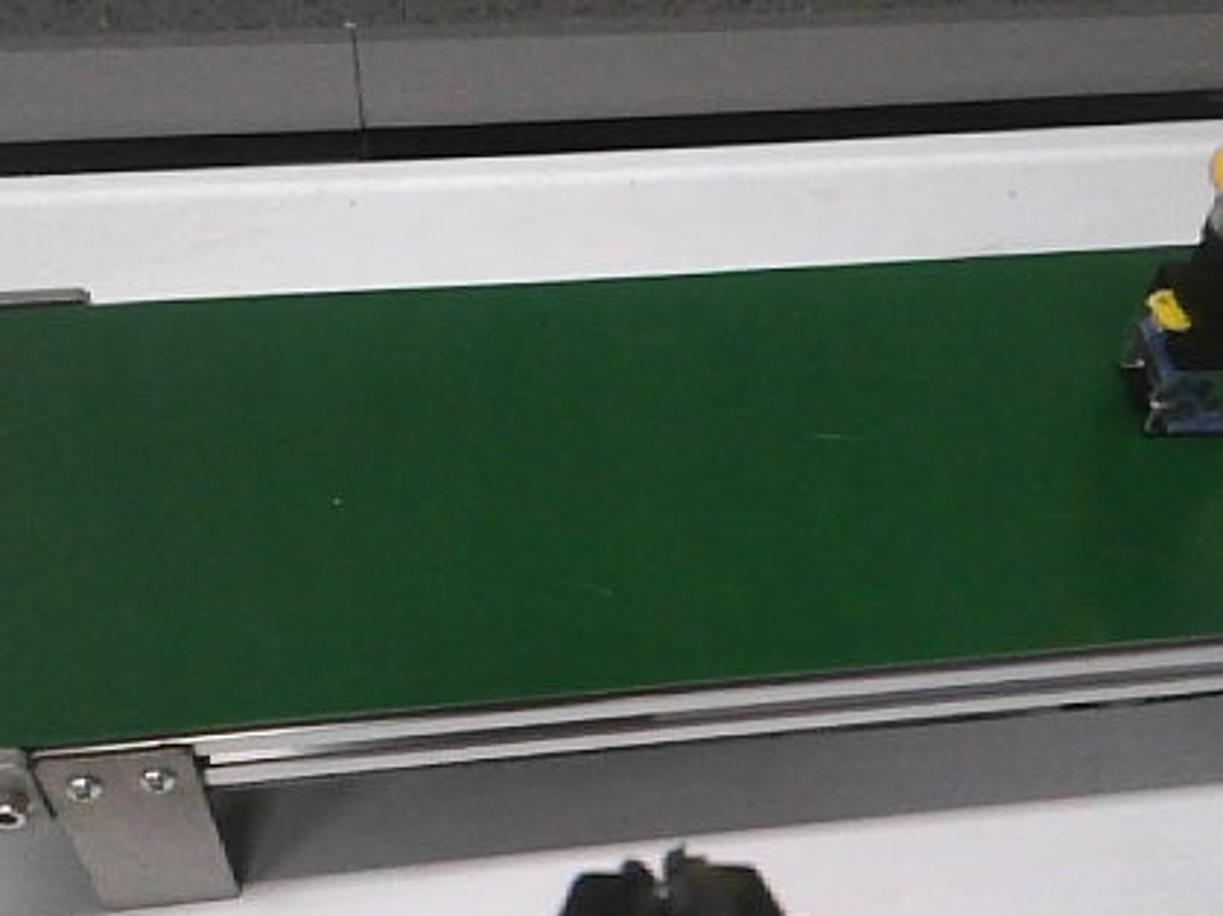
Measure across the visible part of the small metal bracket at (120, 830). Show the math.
Actual size ~ 3.5 cm
Edge pixels: (73, 847), (205, 802)
Apparent size = sqrt((205 - 73)**2 + (847 - 802)**2) = 139 px
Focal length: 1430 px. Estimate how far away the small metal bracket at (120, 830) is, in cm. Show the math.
Depth = focal length * actual size / apparent size = 1430 * 3.5 / 139 = 36.0 cm
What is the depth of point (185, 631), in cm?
33.8
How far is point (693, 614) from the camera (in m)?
0.349
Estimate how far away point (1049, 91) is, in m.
0.612
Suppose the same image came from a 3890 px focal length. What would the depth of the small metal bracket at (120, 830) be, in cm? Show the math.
Depth = focal length * actual size / apparent size = 3890 * 3.5 / 139 = 97.9 cm
